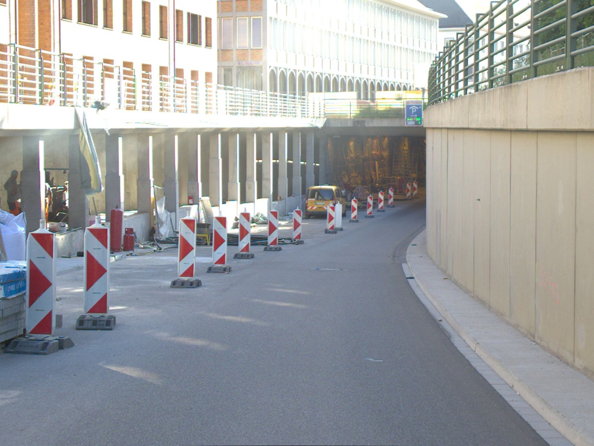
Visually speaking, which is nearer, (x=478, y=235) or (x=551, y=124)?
(x=551, y=124)

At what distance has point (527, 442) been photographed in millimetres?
8200

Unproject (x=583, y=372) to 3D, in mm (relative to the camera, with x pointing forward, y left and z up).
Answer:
(10771, -2420, -1250)

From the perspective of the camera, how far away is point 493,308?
17.3 metres

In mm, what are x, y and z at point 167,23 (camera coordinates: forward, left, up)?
(78592, 7976, 12270)

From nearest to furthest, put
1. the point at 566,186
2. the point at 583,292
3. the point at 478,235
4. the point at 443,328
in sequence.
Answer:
1. the point at 583,292
2. the point at 566,186
3. the point at 443,328
4. the point at 478,235

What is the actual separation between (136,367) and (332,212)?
56393mm

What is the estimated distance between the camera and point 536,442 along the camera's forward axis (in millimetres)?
8193

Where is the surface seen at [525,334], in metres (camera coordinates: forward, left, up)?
(13.86, -2.48, -1.20)

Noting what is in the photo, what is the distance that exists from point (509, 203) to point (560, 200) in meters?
3.66

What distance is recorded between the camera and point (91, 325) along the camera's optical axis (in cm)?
1481

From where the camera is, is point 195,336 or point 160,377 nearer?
point 160,377

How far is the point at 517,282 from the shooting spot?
14841 mm

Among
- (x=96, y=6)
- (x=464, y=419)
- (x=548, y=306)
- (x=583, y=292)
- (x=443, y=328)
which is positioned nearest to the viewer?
(x=464, y=419)

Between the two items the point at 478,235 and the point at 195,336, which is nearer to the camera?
the point at 195,336

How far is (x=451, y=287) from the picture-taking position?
70.9 feet

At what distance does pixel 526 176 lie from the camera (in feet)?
46.5

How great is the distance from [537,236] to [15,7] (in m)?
47.1

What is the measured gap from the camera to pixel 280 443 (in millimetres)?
8003

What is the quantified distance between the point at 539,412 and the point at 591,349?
4.31ft

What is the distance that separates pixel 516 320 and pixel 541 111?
3.41m

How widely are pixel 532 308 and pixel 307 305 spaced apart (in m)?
5.80

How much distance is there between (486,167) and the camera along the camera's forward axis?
1833 cm
